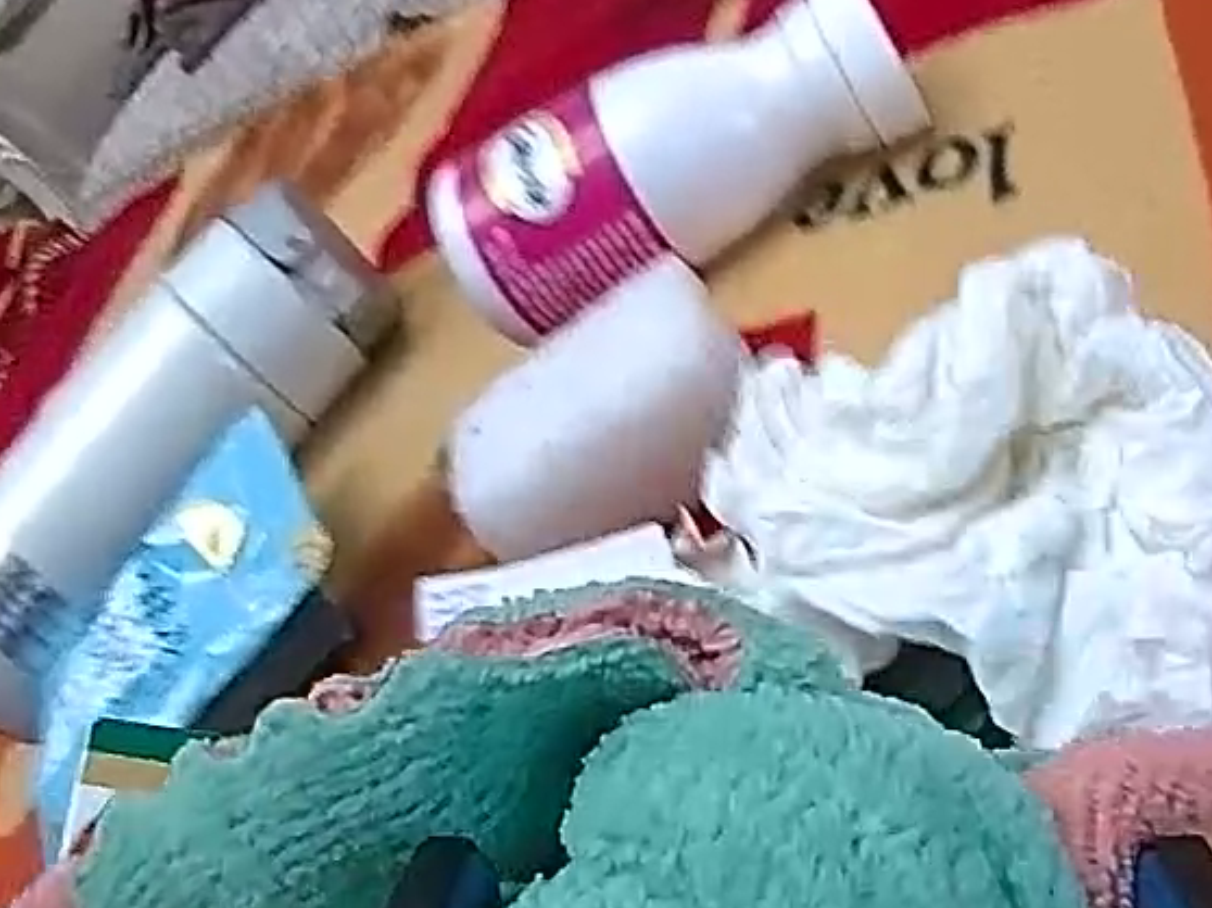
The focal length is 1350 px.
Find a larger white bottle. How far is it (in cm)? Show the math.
Pixel: (661, 159)
Edge pixels: (450, 270), (895, 47)
Apparent size = sqrt((895 - 450)**2 + (270 - 47)**2) = 498 px
Real size ~ 10.8 cm
Distance = focal length * real size / apparent size = 1350 * 10.8 / 498 = 29.3 cm
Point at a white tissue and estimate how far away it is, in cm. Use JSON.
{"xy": [1021, 492], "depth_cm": 16.2}
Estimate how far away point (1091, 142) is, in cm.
25.7
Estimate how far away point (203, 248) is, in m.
0.343
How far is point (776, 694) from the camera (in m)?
0.121
